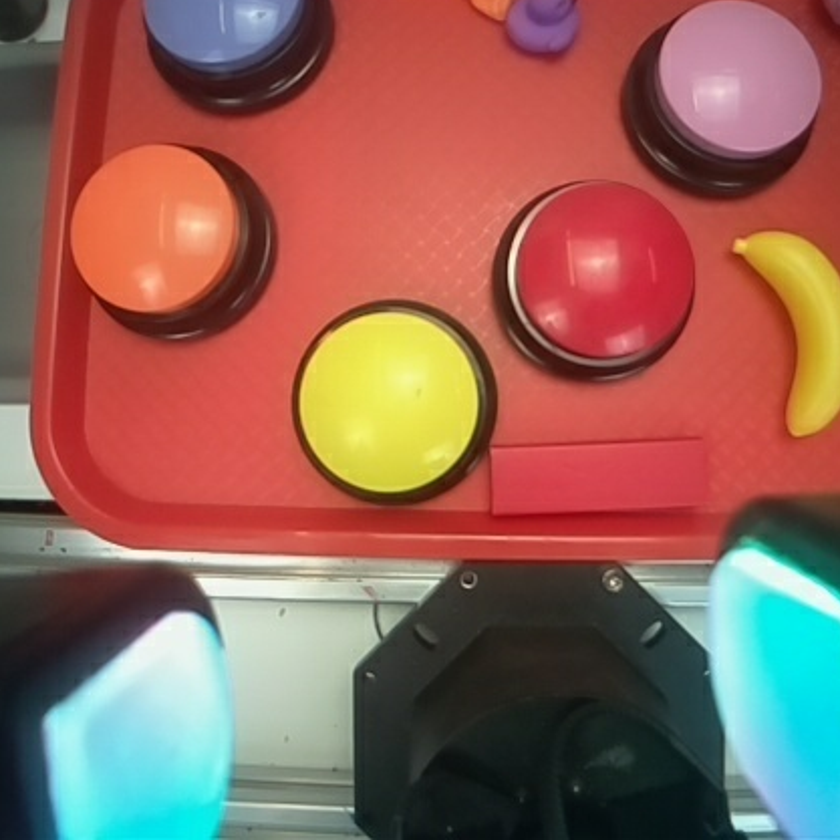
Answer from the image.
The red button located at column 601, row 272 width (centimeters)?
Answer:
Something like 7.9 centimeters.
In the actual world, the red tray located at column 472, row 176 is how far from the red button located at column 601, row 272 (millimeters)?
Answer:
It comes to 79 millimeters.
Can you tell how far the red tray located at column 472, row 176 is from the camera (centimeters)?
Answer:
30.0 centimeters or so.
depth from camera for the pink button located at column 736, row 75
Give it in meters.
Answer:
0.270 meters from the camera.
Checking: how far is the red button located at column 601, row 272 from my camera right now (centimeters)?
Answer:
26.5 centimeters or so.
